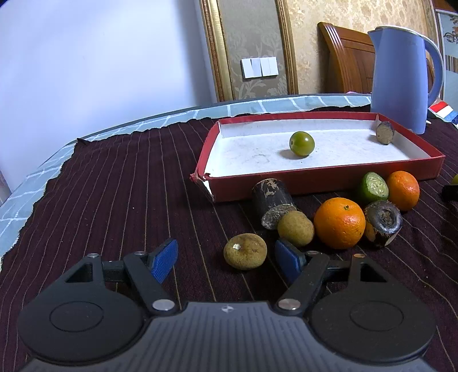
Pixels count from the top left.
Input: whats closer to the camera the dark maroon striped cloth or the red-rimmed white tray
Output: the dark maroon striped cloth
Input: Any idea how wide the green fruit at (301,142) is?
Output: 1.3 inches
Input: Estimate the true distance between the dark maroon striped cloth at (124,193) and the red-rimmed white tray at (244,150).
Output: 7.1 inches
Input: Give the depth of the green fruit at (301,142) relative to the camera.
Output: 10.3 inches
